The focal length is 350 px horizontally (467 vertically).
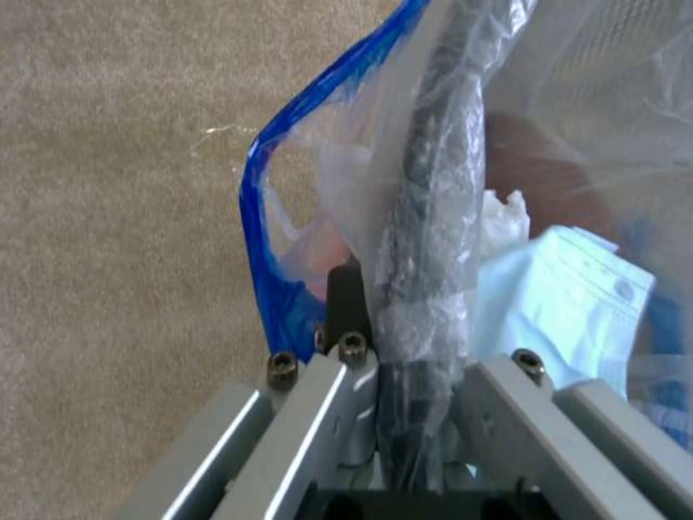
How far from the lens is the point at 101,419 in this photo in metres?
0.36

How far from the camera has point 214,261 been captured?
0.41m

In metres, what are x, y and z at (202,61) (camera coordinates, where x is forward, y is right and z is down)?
(0.424, -0.173, -0.181)

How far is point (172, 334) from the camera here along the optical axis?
390 mm

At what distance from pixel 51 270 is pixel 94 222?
5.4 cm

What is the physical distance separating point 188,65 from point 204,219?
0.14 meters

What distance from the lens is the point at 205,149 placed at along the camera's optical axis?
0.41m

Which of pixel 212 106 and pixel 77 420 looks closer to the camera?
pixel 77 420

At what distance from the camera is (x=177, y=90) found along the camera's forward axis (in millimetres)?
412

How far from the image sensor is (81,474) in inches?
13.74

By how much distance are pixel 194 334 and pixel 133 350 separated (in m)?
0.06

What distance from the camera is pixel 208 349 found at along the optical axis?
40.0cm

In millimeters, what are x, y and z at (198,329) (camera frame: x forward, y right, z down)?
(399, -167, 59)

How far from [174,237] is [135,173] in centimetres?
6.8

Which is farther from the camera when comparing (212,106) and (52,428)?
(212,106)

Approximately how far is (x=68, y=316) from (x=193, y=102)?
0.722 feet

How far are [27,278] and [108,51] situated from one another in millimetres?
204

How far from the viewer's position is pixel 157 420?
0.38 m

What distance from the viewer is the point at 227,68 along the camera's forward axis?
43.2 centimetres

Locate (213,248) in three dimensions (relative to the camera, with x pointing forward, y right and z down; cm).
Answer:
(40.9, -15.4, -1.1)
